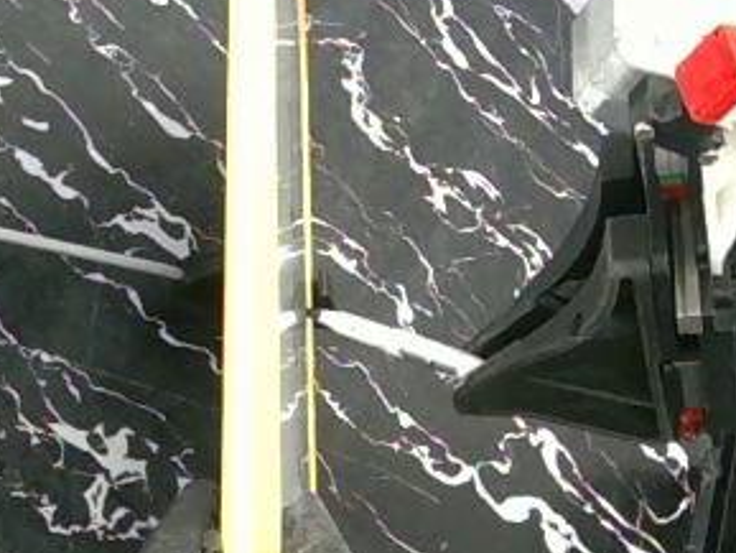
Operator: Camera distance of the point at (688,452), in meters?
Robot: I'd say 0.618 m.
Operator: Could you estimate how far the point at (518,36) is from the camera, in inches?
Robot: Depth: 27.6 in.
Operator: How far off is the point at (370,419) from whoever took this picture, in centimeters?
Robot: Roughly 47.4 cm from the viewpoint.
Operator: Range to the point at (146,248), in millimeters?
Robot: 439 mm.
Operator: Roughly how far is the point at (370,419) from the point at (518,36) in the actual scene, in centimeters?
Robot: About 32.1 cm apart.
